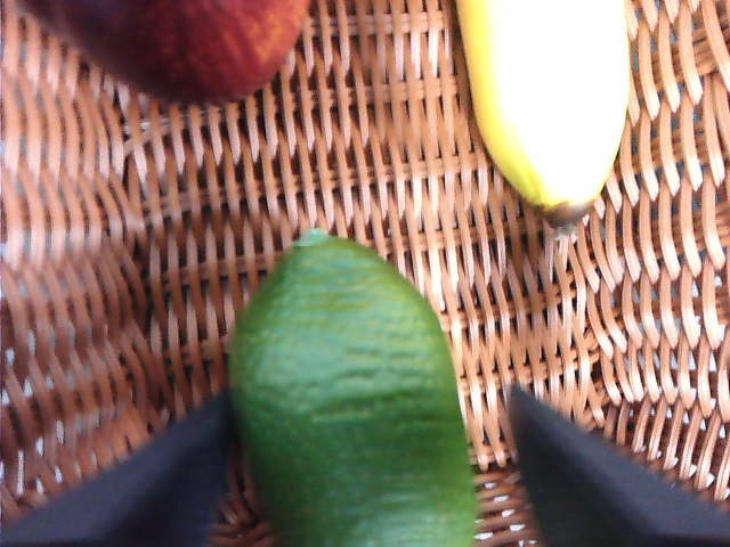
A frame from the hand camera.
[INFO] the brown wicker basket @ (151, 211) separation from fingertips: 8 cm
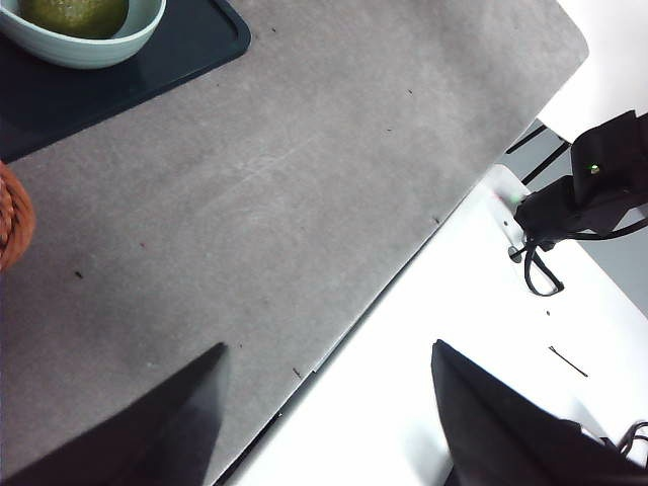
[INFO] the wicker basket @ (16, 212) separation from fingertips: 20 cm
